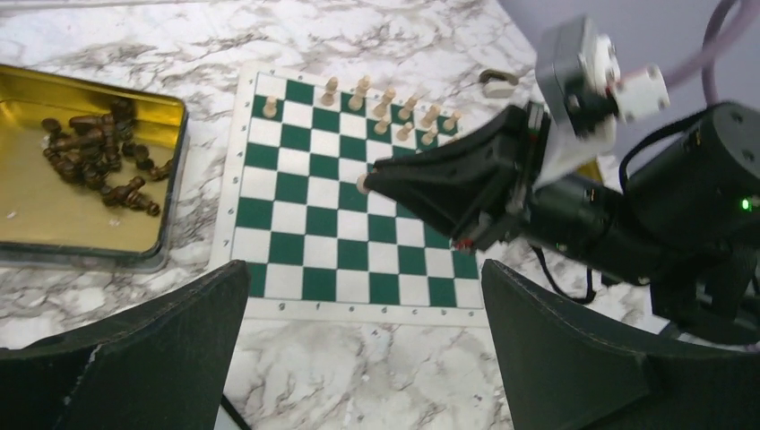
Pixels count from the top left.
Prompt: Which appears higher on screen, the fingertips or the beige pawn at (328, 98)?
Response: the beige pawn at (328, 98)

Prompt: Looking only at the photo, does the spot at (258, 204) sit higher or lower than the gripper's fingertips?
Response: higher

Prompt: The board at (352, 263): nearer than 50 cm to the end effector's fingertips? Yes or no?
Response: yes

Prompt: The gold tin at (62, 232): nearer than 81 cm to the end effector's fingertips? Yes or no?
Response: yes

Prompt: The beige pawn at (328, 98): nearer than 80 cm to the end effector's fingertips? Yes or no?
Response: yes

